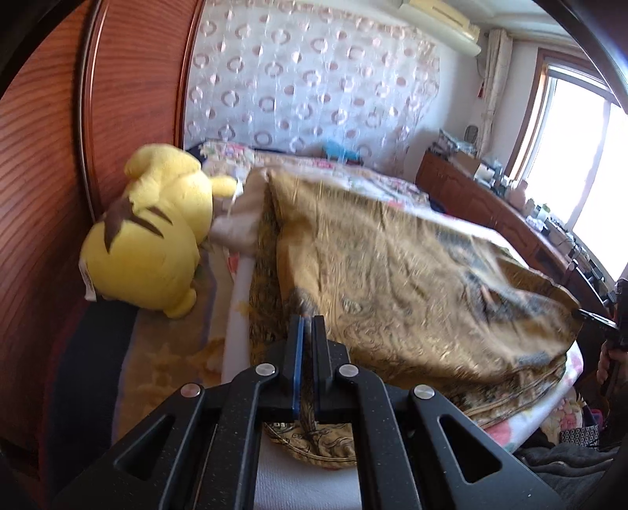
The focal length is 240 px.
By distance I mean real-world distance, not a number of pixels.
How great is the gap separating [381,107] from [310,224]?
2070 millimetres

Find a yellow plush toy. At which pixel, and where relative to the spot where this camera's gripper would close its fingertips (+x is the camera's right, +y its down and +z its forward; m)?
[153,235], offset (-0.261, -0.083, 0.219)

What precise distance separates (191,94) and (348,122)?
54.11 inches

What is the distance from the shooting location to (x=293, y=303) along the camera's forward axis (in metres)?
0.176

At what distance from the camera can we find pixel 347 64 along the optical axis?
4.797ft

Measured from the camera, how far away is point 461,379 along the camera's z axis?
16.1 cm

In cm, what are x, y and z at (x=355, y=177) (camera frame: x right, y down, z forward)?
(27.1, -49.8, 132.3)

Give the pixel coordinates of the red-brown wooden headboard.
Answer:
(47, 176)

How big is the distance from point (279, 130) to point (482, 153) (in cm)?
184.9

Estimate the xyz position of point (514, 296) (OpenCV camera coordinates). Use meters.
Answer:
(0.338, 0.053, 0.287)

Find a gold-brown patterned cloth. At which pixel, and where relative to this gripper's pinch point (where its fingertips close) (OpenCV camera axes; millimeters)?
[393, 274], offset (89, -23, 113)

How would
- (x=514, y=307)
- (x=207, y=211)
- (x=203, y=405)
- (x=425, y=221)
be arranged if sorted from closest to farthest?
(x=203, y=405) → (x=514, y=307) → (x=425, y=221) → (x=207, y=211)

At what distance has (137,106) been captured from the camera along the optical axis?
1.726ft

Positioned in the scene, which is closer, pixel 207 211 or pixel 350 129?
pixel 207 211

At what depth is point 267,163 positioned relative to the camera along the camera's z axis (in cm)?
119.3

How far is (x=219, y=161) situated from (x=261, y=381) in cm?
115.8

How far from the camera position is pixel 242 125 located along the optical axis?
5.704 ft

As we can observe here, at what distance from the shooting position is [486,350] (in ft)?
0.608

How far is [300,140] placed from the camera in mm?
1892

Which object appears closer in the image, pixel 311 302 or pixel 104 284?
pixel 311 302
